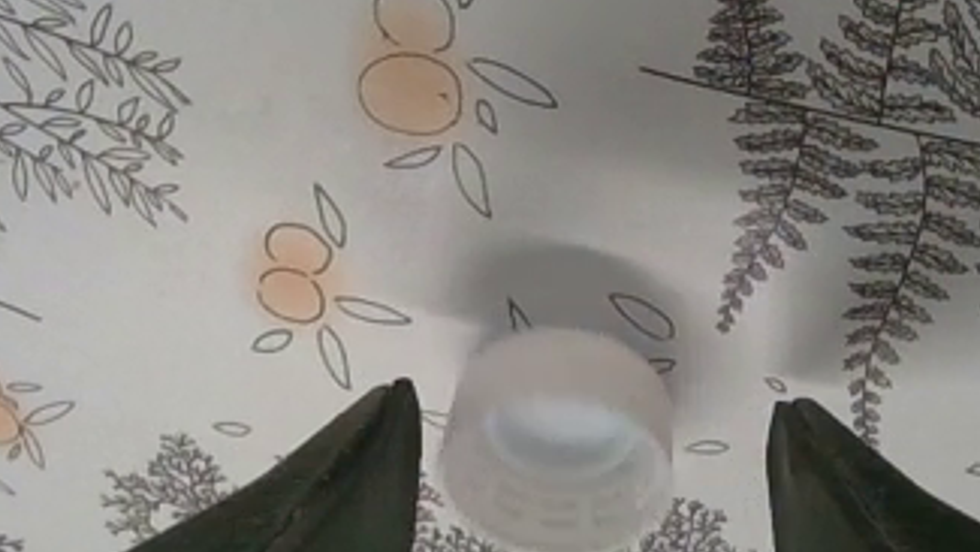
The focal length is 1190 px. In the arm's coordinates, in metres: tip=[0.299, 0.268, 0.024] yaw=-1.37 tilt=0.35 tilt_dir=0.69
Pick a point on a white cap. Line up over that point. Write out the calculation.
White cap: pixel (550, 429)
Spot straight below the gripper: (601, 384)
Offset right in the picture ≈ -0.006 m
Offset up in the picture ≈ -0.006 m
Picture right, in the arm's axes = (cos(yaw), sin(yaw)) = (cos(-1.37), sin(-1.37)) = (0.199, -0.980)
Picture up, in the arm's axes = (-sin(yaw), cos(yaw)) = (0.980, 0.199)
Move = offset right × picture right + offset up × picture up = -0.006 × (0.199, -0.980) + (-0.006) × (0.980, 0.199) = (-0.007, 0.005) m
New position = tip + move = (0.299, 0.268) + (-0.007, 0.005) = (0.292, 0.273) m
Length of the move = √((-0.007)² + 0.005²) = 0.009 m
Already lined up (within 0.02 m)? 0.009 < 0.02, so yes
